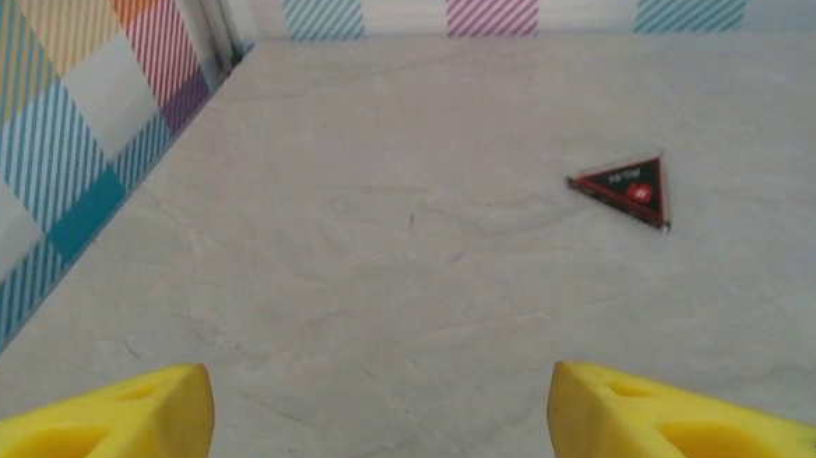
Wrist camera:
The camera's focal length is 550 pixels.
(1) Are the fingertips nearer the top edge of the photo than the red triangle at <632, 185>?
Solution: no
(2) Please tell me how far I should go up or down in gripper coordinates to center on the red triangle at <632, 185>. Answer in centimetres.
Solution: 7.6 cm down
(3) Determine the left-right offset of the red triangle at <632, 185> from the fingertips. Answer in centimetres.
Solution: 16.0 cm to the right
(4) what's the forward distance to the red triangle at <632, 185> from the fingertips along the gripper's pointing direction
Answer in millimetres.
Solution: approximately 237 mm
